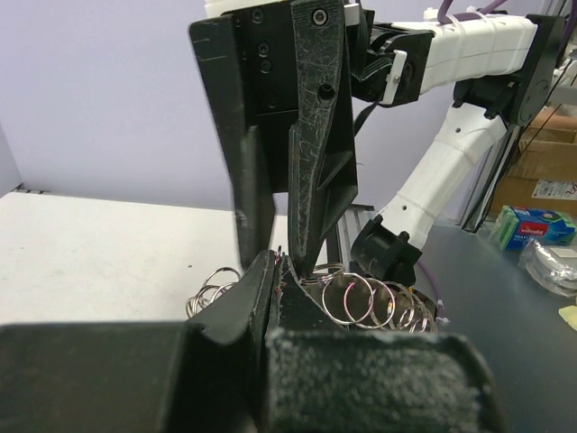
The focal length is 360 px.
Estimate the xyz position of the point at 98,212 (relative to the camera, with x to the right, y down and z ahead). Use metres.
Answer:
(-0.394, -0.017, 0.739)

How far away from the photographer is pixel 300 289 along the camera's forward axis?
0.336ft

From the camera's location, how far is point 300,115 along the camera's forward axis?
6.16 inches

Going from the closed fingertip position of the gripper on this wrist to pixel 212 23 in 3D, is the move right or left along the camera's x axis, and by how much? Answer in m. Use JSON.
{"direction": "left", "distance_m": 0.030}

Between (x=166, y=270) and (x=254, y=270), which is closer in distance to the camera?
(x=254, y=270)

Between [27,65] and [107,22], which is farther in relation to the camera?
[27,65]

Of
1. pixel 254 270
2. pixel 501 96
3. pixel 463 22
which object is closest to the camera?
pixel 254 270

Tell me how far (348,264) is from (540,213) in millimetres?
412

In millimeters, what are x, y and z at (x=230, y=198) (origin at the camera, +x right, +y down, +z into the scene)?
(-132, -53, 835)

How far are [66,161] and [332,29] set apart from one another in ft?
2.772

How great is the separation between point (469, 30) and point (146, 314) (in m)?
0.533

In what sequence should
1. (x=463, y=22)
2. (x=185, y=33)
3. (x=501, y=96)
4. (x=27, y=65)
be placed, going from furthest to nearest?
(x=27, y=65) > (x=185, y=33) > (x=501, y=96) > (x=463, y=22)

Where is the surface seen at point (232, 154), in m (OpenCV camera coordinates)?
(-0.026, -0.032, 0.171)

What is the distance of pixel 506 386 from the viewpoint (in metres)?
0.470

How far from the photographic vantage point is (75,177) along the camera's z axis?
2.716ft

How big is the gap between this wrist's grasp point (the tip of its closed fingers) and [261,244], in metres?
0.016

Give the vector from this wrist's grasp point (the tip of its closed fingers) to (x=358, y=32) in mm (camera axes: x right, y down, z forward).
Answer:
(43, -117, 38)

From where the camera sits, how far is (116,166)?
807mm

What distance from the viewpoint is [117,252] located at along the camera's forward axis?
2.091 feet

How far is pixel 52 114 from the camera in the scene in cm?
74.8

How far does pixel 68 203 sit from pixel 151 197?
172 millimetres

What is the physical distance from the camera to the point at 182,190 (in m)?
0.831

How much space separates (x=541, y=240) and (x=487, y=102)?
1.302 ft

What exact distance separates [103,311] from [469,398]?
584 mm

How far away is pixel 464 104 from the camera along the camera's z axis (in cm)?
45.6

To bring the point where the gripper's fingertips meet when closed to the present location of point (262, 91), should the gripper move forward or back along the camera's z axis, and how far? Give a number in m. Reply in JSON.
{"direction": "forward", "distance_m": 0.025}

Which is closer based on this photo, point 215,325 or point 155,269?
point 215,325
